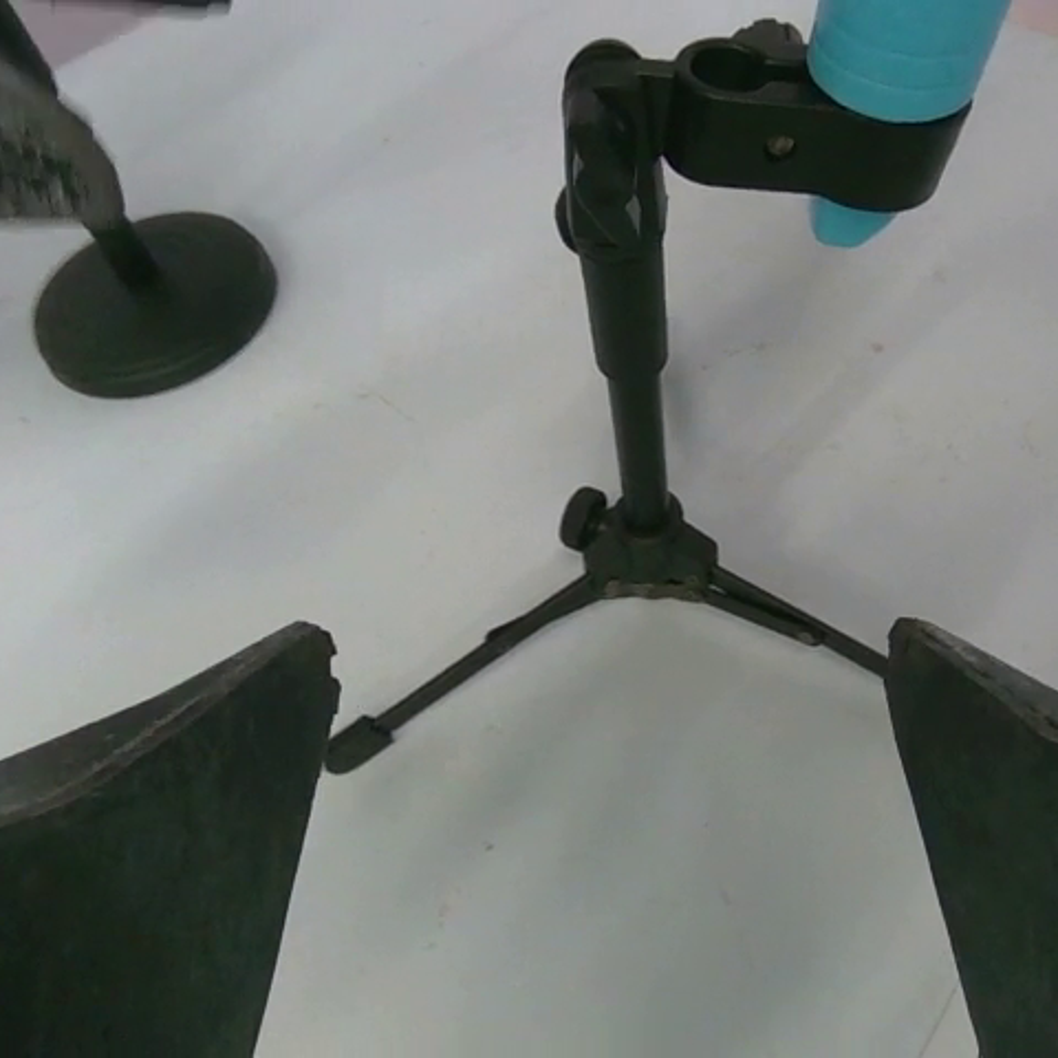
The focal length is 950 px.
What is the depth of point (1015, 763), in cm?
10.4
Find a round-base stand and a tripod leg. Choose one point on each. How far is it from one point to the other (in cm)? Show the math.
Round-base stand: at (133, 340), depth ≈ 41.2 cm
Tripod leg: at (366, 737), depth ≈ 30.5 cm
Gap across the image ≈ 19.8 cm
Depth gap = 41.2 - 30.5 = 10.7 cm
Distance = sqrt(gap across the image^2 + depth gap^2) = sqrt(19.8^2 + 10.7^2) = 22.5 cm
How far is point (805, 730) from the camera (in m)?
0.301
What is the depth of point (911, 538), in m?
0.337
